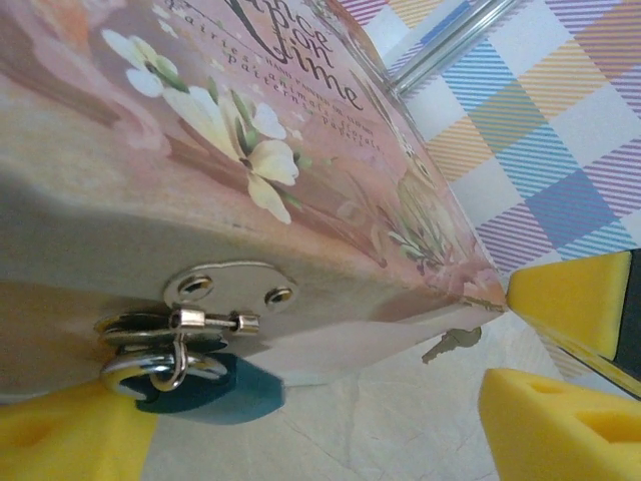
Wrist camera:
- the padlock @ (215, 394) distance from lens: 0.075 m
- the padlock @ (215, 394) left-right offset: 0.020 m to the left
